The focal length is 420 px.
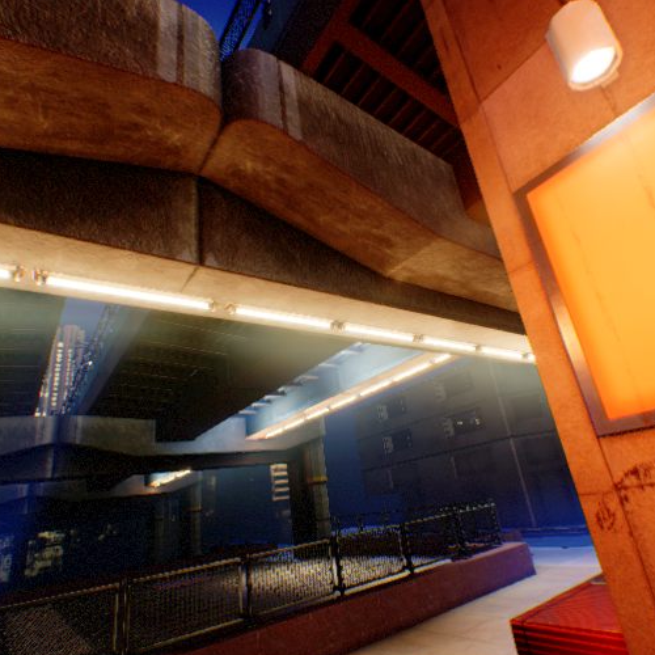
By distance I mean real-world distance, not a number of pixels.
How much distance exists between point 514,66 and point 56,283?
5.70 m

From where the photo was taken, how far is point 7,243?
197 inches

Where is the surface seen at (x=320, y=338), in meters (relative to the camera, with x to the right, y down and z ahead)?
(-0.20, 0.35, 12.86)

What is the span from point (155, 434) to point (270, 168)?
21.7 m

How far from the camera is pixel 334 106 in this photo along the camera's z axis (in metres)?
6.67

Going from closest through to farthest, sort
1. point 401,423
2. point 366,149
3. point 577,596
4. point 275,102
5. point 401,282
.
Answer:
point 577,596 < point 275,102 < point 366,149 < point 401,282 < point 401,423

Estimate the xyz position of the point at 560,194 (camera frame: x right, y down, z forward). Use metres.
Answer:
(1.46, -0.83, 2.56)

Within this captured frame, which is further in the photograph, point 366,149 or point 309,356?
point 309,356

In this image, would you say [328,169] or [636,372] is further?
[328,169]

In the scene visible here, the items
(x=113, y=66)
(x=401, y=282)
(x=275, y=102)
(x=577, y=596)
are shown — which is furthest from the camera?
(x=401, y=282)

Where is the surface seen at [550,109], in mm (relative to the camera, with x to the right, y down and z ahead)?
(1576, -1534, 2894)

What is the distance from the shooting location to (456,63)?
3.71m

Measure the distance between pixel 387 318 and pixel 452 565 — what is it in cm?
766

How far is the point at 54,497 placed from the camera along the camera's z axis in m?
41.7

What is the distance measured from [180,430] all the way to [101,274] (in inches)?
726

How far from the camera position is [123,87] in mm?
4734

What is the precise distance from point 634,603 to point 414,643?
328 inches

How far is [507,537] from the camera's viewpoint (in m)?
16.5

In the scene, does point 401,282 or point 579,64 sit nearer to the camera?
point 579,64

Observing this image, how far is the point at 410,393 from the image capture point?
1455 inches

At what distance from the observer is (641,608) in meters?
2.09

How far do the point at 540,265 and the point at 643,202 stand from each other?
24.3 inches

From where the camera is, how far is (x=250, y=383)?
1624cm
